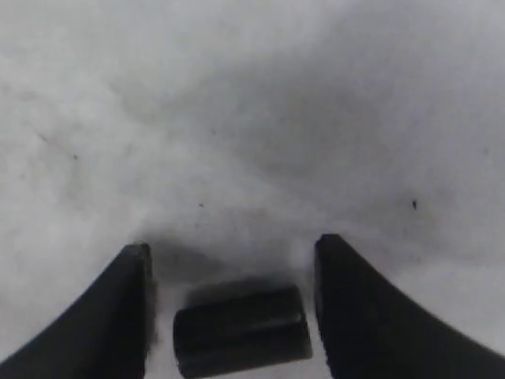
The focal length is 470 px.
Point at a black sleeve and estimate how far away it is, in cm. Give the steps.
Position in the image: (241, 332)
Edges: (173, 342), (305, 317)
Span in pixels = √((305 − 173)² + (342 − 317)²) = 134 px
Physical span ≈ 3.5 cm
Depth = focal length × physical span ÷ span in pixels = 470 × 3.5 ÷ 134 = 12.3 cm
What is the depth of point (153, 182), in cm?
10.9
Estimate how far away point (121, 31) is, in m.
0.090
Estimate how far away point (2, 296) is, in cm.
12.5
